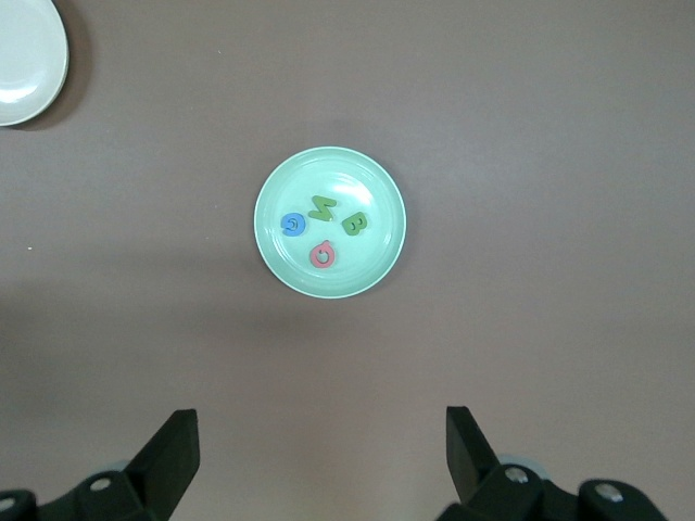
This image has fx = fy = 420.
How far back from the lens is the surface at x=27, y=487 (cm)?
Looks like 63.3 cm.
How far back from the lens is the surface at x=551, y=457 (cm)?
Looks like 61.5 cm.
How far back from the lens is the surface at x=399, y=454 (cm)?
Looks like 61.9 cm.
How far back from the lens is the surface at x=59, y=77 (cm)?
Looks like 54.0 cm.
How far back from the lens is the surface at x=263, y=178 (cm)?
Looks like 56.8 cm.
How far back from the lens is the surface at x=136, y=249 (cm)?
Looks like 58.4 cm.
